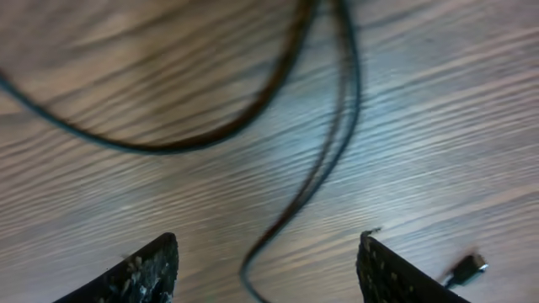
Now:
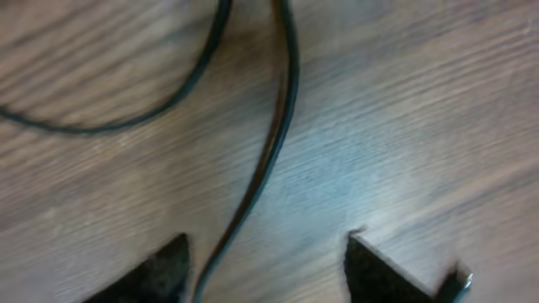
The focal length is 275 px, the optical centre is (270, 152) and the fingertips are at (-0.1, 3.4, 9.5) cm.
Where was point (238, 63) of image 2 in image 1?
[303, 94]
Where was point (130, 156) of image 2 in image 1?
[196, 167]
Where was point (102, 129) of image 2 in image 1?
[172, 147]
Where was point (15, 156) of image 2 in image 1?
[99, 165]
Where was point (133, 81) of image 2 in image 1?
[202, 110]
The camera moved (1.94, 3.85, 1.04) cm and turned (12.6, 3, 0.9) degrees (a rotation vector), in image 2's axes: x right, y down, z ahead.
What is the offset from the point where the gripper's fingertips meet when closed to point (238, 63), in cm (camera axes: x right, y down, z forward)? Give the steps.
Match in image 1: (303, 94)
Lens distortion: small
Without the rotation = (303, 94) rotated by (-12.6, -3, -0.9) degrees = (287, 155)
Disparity in y = 155 - 63 = 92 px
Pixels from centre = 155 - 152 = 3 px
Depth = (focal length * move down - pixels from centre * move ahead) / disparity = (275 * 3.85 - 3 * 1.04) / 92 = (1058.75 - 3.12) / 92 = 1055.63 / 92 = 11.5 cm
Right of the camera = (x - centre x) * depth / focal length = (238 - 270) * 11.5 / 275 = -1.3 cm
Down from the camera = (y - centre y) * depth / focal length = (63 - 152) * 11.5 / 275 = -3.7 cm
From the fingertips = (right, down, depth) - fingertips = (-1.3, -3.7, 11.5) - (-0.1, 3.4, 9.5) = (-1.2, -7.1, 2.0) cm
Would closing now pinch that exact spot? no
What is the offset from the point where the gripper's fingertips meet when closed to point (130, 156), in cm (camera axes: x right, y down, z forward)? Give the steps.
Match in image 1: (196, 167)
Lens distortion: small
Without the rotation = (196, 167) rotated by (-12.6, -3, -0.9) degrees = (178, 232)
Disparity in y = 232 - 156 = 76 px
Pixels from centre = 232 - 152 = 80 px
Depth = (focal length * move down - pixels from centre * move ahead) / disparity = (275 * 3.85 - 80 * 1.04) / 76 = (1058.75 - 83.2) / 76 = 975.55 / 76 = 12.8 cm
Right of the camera = (x - centre x) * depth / focal length = (130 - 270) * 12.8 / 275 = -6.5 cm
Down from the camera = (y - centre y) * depth / focal length = (156 - 152) * 12.8 / 275 = 0.2 cm
From the fingertips = (right, down, depth) - fingertips = (-6.5, 0.2, 12.8) - (-0.1, 3.4, 9.5) = (-6.4, -3.2, 3.3) cm
Would closing now pinch that exact spot? no
